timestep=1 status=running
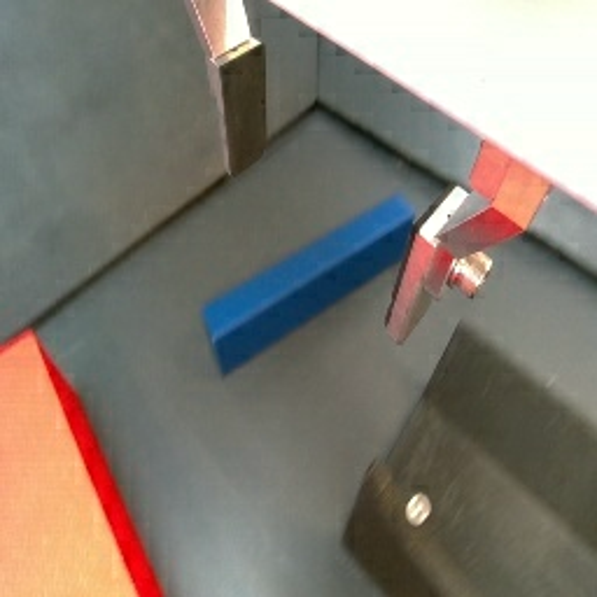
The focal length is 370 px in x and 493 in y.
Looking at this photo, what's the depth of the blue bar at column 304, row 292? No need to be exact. The range from the camera to the blue bar at column 304, row 292 is 9 inches.
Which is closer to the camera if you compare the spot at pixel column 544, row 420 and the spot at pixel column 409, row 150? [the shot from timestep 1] In the comparison between the spot at pixel column 544, row 420 and the spot at pixel column 409, row 150, the closer to the camera is the spot at pixel column 544, row 420.
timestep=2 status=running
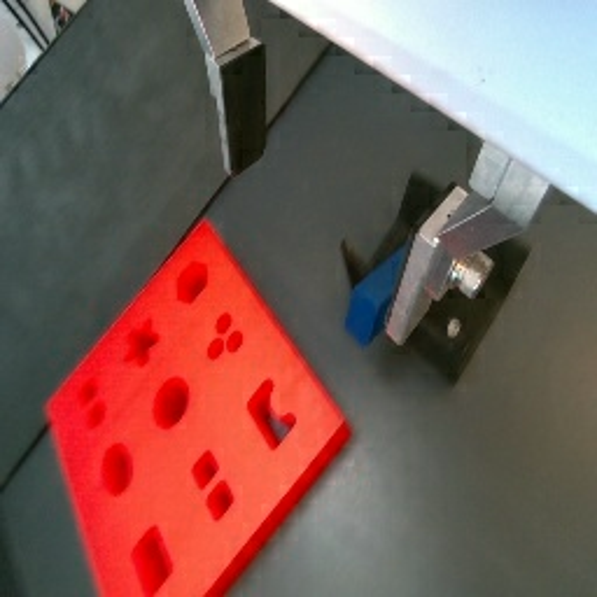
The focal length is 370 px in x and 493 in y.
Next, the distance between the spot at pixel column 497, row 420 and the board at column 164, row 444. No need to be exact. The segment joining the spot at pixel column 497, row 420 and the board at column 164, row 444 has a length of 12 inches.
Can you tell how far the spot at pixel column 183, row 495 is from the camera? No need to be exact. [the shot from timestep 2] The spot at pixel column 183, row 495 is at a depth of 13 inches.
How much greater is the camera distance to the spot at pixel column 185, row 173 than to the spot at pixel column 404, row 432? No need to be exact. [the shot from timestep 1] Depth-wise, the spot at pixel column 185, row 173 exceeds the spot at pixel column 404, row 432 by 3 inches.
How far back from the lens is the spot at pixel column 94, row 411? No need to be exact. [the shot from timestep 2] The distance between the camera and the spot at pixel column 94, row 411 comes out to 15 inches.
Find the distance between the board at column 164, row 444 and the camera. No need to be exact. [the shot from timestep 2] The board at column 164, row 444 appears at a camera distance of 13 inches.
